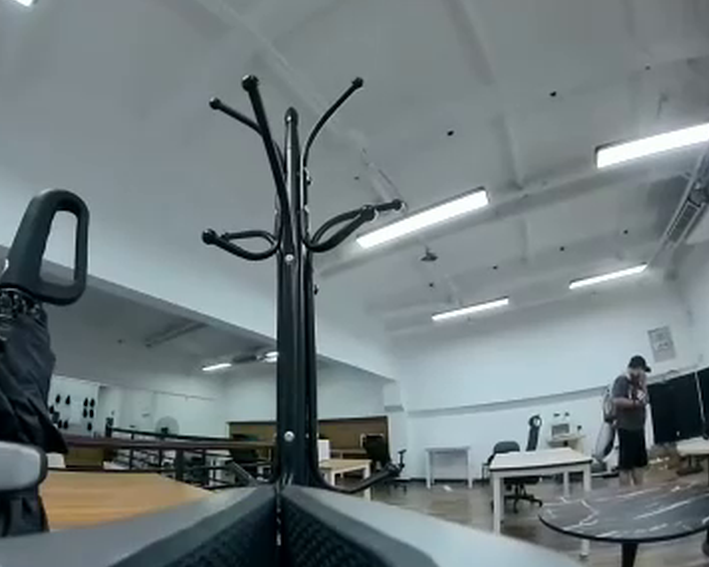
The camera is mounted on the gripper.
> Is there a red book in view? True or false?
false
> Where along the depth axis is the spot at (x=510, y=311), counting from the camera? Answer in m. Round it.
6.3 metres
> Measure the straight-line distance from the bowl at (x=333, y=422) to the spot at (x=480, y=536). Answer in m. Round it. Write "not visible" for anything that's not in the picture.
not visible
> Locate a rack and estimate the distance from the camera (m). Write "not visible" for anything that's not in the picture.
(x=285, y=319), 0.4 metres
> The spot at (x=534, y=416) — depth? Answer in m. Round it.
4.0 metres
